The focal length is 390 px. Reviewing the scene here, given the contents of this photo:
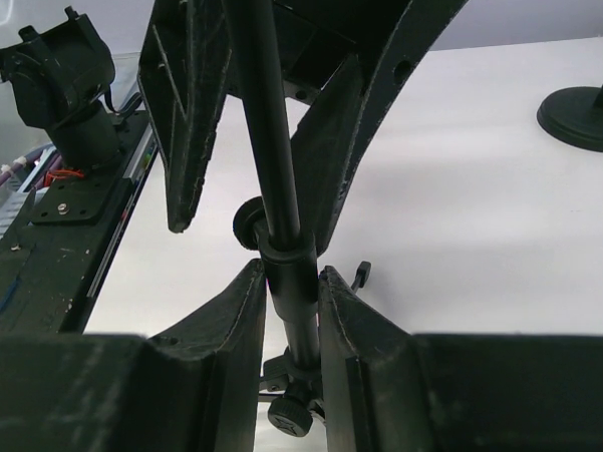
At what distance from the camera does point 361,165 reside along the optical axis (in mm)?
405

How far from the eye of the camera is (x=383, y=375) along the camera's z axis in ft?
0.13

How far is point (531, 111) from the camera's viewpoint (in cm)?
44.5

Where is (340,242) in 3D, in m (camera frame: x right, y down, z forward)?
(0.033, 0.014, 0.336)

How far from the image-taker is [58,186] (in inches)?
16.03

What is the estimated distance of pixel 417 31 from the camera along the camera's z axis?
143 mm

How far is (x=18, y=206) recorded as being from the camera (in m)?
0.40

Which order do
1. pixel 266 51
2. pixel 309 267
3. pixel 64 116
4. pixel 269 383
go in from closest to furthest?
pixel 266 51
pixel 309 267
pixel 269 383
pixel 64 116

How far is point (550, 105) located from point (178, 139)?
0.44 metres

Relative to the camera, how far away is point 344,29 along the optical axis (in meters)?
0.15

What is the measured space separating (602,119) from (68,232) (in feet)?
1.78

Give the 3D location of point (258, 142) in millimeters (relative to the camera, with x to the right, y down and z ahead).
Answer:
(-11, -21, 98)

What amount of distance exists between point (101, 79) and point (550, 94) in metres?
0.48

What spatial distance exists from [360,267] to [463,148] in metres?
0.20

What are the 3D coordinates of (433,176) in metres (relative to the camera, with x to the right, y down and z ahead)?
(0.130, -0.048, 0.384)

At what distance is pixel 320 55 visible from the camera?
0.16 m

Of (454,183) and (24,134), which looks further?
(24,134)

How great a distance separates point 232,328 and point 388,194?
12.21 inches

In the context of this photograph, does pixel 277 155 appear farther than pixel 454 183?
No

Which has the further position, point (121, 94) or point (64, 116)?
point (121, 94)

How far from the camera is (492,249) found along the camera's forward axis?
0.32 metres

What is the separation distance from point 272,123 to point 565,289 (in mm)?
288

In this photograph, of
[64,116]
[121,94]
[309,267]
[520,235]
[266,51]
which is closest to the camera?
[266,51]
